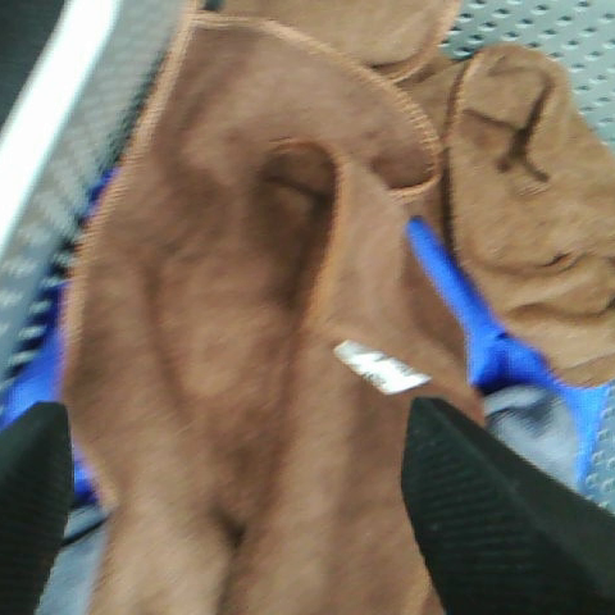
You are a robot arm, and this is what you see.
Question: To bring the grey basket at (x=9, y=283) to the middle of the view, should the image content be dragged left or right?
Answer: Right.

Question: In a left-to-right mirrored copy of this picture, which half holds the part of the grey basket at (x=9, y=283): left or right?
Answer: Right.

